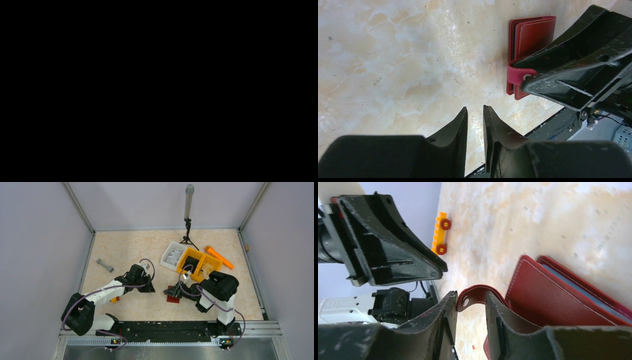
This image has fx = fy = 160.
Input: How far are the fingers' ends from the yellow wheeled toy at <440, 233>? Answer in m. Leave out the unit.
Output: 0.30
